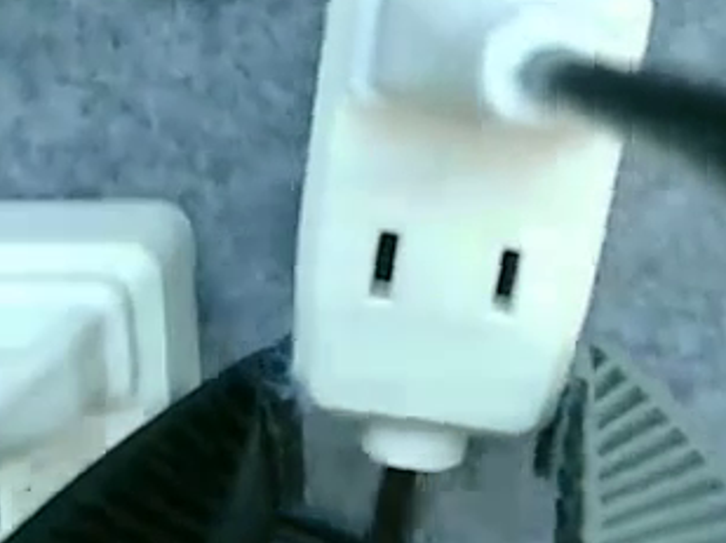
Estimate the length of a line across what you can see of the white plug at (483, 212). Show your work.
Real size ≈ 2.8 cm
Edges: (307, 185), (604, 231)
Size in the image = √((604 − 307)² + (231 − 185)²) = 301 px
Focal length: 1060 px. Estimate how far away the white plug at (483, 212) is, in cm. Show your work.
Depth = focal length × real size ÷ size in the image = 1060 × 2.8 ÷ 301 = 9.9 cm
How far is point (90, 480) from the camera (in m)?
0.101
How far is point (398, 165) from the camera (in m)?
0.097
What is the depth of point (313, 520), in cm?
14.2
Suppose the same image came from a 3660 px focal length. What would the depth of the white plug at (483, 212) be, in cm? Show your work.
Depth = focal length × real size ÷ size in the image = 3660 × 2.8 ÷ 301 = 34.0 cm
